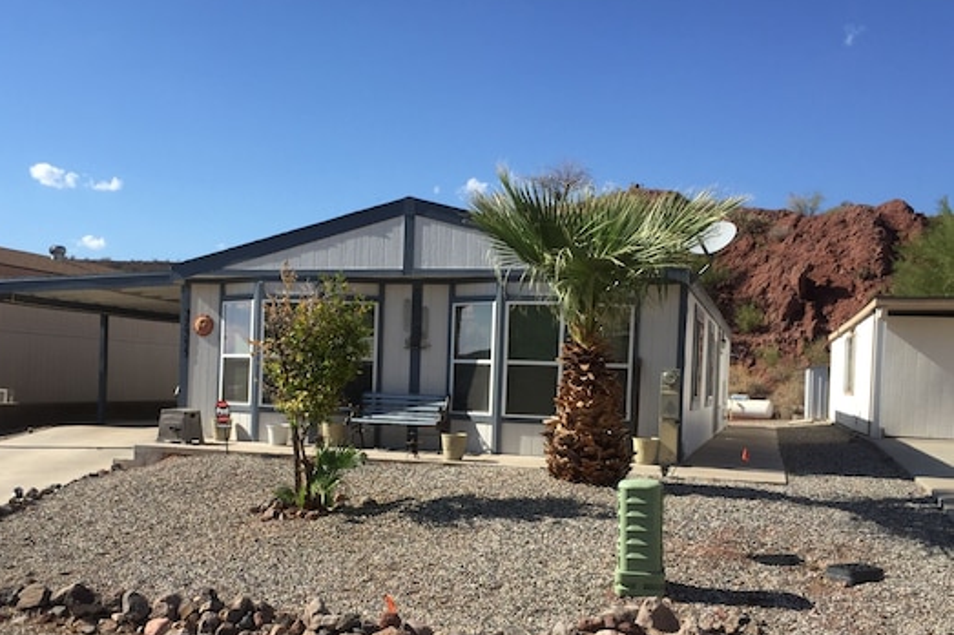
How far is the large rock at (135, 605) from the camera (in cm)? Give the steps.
Endpoints: (135, 590), (135, 624)
True size ≈ 23.7 cm
Size in pixels = 624 - 590 = 34 px
Focal length ≈ 970 px
Distance = focal length × true size / size in pixels = 970 × 23.7 / 34 = 676.1 cm
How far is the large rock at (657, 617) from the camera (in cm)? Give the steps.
Endpoints: (635, 621), (680, 621)
True size ≈ 28.1 cm
Size in pixels = 680 - 635 = 45 px
Distance = focal length × true size / size in pixels = 970 × 28.1 / 45 = 605.7 cm
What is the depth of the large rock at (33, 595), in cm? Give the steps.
Endpoints: (17, 597), (49, 597)
True size ≈ 23.8 cm
Size in pixels = 49 - 17 = 32 px
Distance = focal length × true size / size in pixels = 970 × 23.8 / 32 = 721.4 cm
